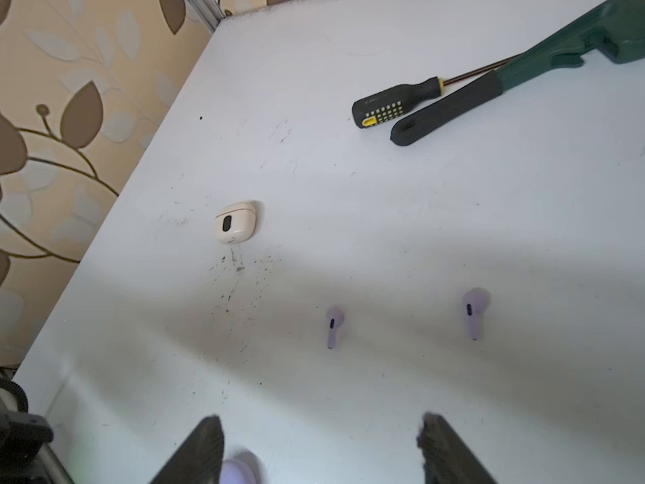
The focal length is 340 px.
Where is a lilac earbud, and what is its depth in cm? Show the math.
Pixel: (479, 297)
Edges: (468, 329), (479, 288)
Span in pixels = sqrt((479 - 468)^2 + (329 - 288)^2) = 42 px
Real span: about 3.0 cm
Distance = focal length * real span / span in pixels = 340 * 3.0 / 42 = 24.3 cm
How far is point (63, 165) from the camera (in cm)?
57.6
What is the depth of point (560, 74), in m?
0.30
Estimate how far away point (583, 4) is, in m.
0.32
